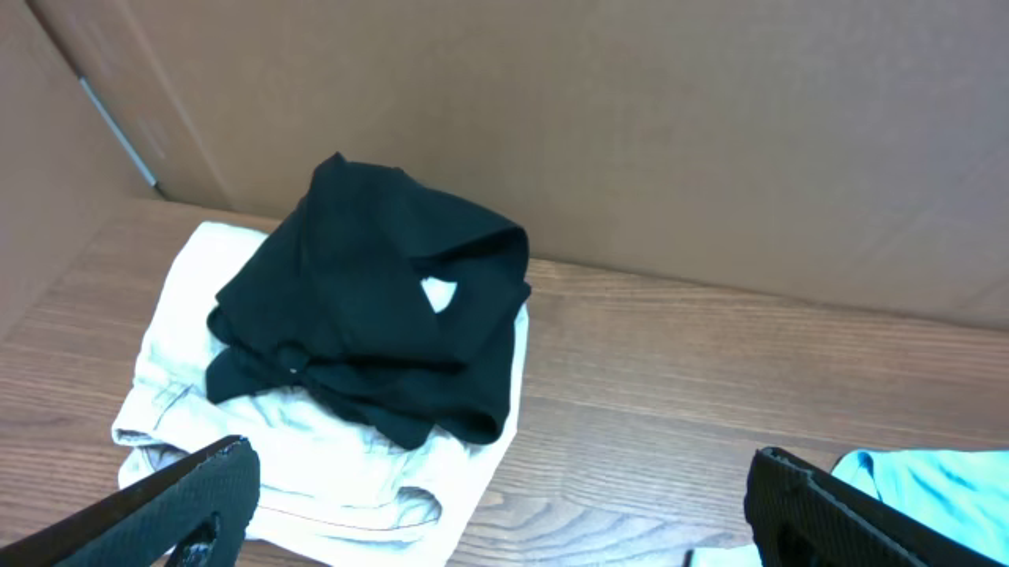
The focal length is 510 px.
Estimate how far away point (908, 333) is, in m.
0.545
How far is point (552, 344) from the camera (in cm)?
50.7
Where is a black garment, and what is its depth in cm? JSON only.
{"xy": [331, 328], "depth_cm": 33.7}
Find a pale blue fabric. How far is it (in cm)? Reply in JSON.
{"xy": [943, 487], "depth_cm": 43.7}
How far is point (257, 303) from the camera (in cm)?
35.8
